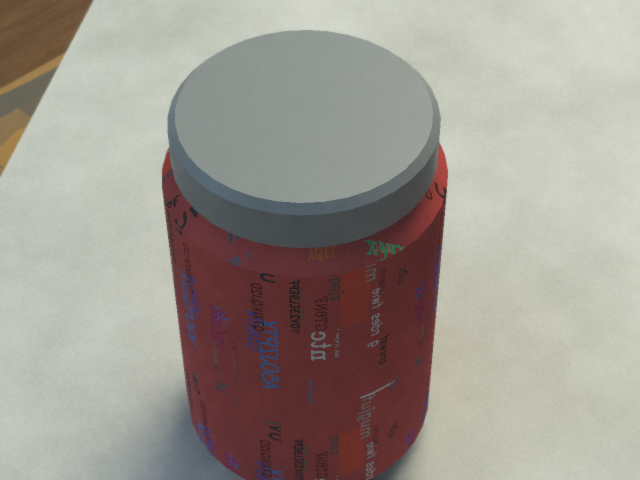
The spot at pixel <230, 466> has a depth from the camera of 40 cm.
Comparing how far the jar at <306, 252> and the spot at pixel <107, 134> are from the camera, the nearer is the jar at <306, 252>.
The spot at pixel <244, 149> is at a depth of 33 cm.
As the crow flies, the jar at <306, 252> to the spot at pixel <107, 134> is 20 cm.
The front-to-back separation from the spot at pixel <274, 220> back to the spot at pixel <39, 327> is 13 cm.
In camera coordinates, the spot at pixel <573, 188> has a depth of 49 cm.
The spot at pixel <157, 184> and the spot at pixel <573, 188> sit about 15 cm from each other.
